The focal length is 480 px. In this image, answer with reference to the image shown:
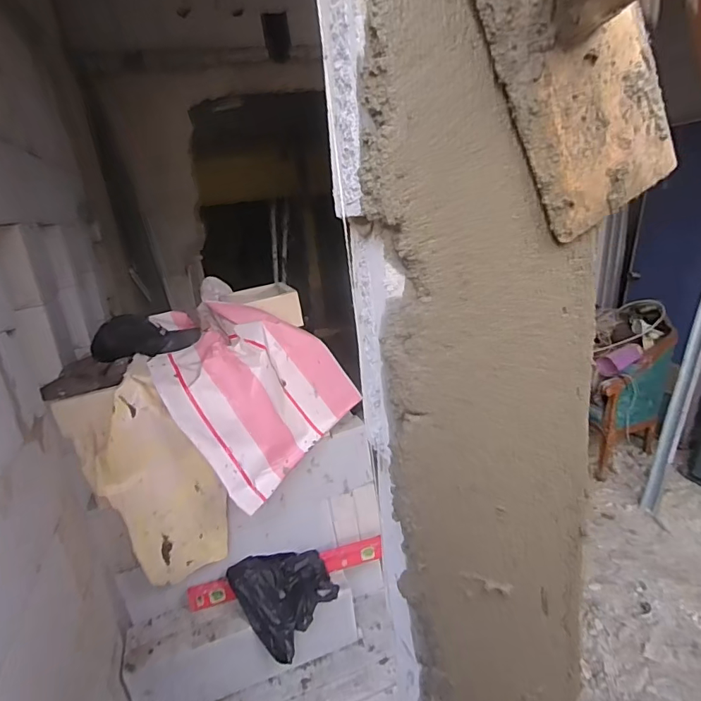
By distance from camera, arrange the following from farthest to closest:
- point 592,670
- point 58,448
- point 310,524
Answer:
point 592,670
point 310,524
point 58,448

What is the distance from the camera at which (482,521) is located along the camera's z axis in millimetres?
394

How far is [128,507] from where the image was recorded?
3.893 ft

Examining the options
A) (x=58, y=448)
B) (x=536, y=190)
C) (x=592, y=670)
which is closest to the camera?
(x=536, y=190)

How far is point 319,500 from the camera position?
1.429m

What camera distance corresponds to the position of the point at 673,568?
2.036m

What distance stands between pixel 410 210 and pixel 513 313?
112mm

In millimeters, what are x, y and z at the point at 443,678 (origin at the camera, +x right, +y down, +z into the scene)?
(83, 292, 428)

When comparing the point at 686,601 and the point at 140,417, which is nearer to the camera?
the point at 140,417

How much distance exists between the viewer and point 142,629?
1307 mm

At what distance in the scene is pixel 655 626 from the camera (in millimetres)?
1770

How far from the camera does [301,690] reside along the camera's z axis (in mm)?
1311

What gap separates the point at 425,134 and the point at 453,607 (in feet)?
1.228

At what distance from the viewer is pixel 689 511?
7.483ft

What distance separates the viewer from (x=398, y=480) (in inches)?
14.57

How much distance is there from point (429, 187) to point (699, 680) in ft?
6.869

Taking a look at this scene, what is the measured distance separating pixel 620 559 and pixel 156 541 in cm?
203.3

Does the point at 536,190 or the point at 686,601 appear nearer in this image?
the point at 536,190

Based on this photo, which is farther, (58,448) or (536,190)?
(58,448)

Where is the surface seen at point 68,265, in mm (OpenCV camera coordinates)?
(-907, -274, 1550)

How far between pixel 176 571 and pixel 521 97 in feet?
4.415

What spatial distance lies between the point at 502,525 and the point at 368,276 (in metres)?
0.234

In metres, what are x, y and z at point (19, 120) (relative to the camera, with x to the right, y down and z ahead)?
(-0.929, -0.644, 1.351)
